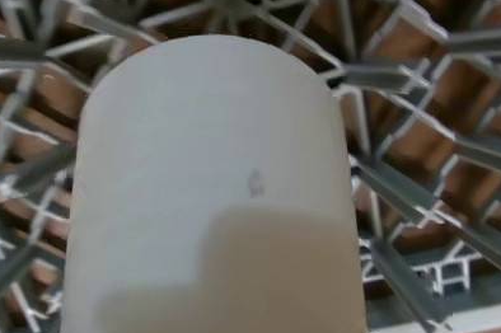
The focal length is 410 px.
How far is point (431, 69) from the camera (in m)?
0.219
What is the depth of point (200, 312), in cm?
6.8
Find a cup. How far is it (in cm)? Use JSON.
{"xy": [209, 186], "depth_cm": 7.4}
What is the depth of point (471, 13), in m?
0.207
